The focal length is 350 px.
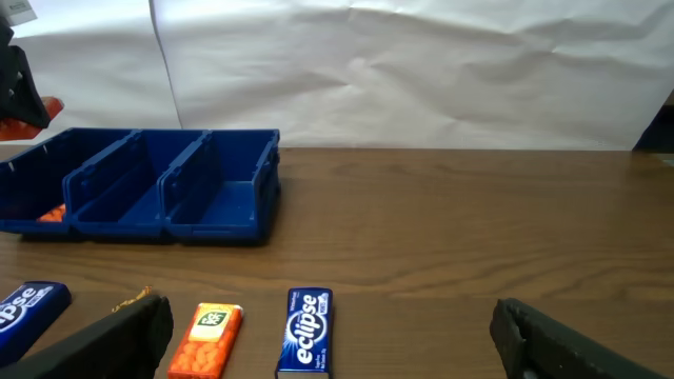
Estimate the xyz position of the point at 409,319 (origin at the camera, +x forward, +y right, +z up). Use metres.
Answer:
(0.295, 0.064, -0.109)

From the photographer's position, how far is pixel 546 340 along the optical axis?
0.08 metres

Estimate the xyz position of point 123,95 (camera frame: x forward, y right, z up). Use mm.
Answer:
(558, -344, 159)

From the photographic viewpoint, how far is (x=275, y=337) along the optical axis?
281 mm

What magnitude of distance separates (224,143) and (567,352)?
44.5 centimetres

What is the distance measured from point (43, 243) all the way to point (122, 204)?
0.287ft

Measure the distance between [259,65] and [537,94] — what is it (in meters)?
0.44

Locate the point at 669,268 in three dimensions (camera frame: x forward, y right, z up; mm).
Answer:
(349, 340, -78)

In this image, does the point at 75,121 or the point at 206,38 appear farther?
the point at 75,121

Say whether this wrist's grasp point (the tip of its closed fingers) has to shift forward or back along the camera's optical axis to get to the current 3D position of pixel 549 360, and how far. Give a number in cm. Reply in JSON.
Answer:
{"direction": "back", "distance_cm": 2.3}

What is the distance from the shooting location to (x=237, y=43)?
1.666ft

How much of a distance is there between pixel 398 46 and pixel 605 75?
32.2 centimetres

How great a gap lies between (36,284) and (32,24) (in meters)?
0.44

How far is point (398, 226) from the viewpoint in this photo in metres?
0.41

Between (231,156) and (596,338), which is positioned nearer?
(596,338)

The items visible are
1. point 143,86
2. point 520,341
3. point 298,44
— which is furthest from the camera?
point 143,86

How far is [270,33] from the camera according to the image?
19.57 inches

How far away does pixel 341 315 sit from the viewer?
300mm

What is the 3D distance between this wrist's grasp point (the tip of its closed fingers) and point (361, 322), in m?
0.21

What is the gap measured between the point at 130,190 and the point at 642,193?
691 millimetres

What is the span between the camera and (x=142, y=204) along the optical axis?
443mm

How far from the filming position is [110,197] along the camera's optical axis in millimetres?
396

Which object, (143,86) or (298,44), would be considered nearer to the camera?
(298,44)

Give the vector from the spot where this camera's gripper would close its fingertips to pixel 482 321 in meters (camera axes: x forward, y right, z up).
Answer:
(0.194, 0.126, -0.080)

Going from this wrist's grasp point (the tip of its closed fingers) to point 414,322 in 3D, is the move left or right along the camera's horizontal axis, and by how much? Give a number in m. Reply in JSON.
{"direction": "right", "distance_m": 0.067}

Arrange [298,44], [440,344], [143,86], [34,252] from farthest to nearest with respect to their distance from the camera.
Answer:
[143,86]
[298,44]
[34,252]
[440,344]

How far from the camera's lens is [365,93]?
538 mm
